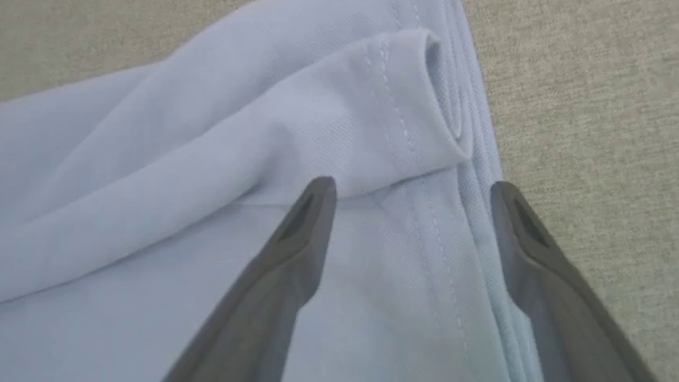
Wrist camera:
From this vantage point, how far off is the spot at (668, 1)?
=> 10.4 cm
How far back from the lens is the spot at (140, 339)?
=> 17.1 cm
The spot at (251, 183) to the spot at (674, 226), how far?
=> 13.4 cm
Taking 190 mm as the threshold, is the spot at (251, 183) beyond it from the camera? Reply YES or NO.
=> NO
